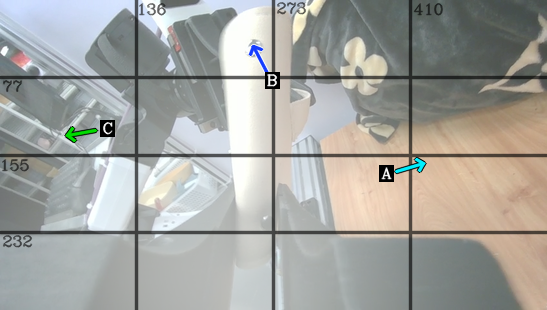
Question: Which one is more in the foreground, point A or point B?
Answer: point B

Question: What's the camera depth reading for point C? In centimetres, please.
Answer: 384.6

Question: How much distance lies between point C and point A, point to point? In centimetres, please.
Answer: 458.6

